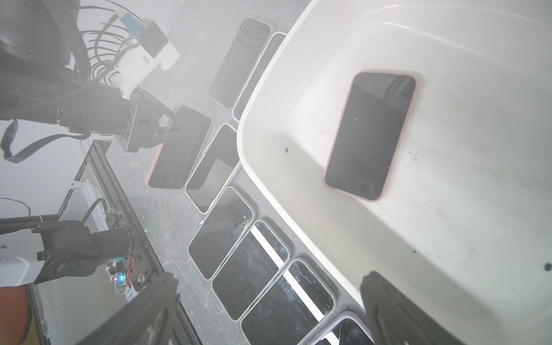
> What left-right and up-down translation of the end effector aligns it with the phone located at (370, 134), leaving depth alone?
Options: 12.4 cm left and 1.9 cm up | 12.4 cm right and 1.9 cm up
12.4 cm right and 1.9 cm up
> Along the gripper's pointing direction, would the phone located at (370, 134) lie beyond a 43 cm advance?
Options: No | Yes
No
